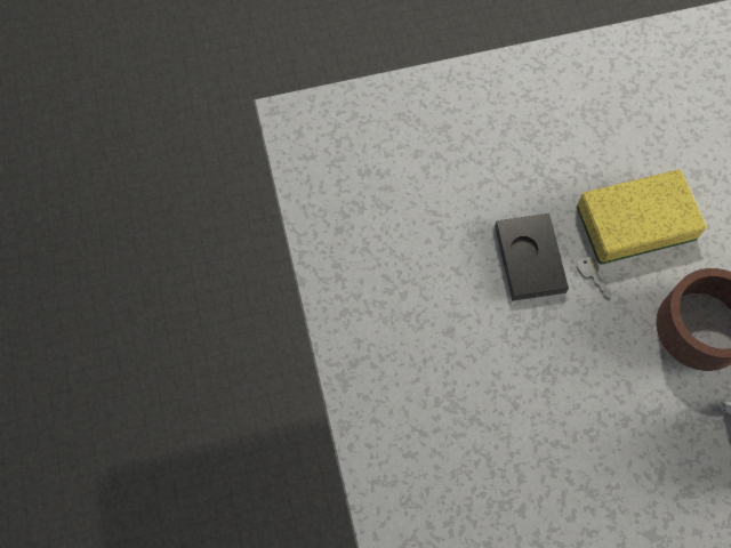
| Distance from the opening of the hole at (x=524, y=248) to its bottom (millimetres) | 5 |
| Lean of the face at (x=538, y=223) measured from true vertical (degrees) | 90 |
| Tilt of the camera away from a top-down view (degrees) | 22 |
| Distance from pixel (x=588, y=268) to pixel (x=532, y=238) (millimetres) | 67 |
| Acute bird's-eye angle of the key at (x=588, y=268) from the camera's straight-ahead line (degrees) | 27 |
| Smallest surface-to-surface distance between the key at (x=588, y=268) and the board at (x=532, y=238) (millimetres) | 18 |
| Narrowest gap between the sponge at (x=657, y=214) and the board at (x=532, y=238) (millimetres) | 35 |
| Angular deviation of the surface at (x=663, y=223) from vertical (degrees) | 90 |
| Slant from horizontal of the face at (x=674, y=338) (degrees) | 90 |
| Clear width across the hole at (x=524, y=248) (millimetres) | 29 |
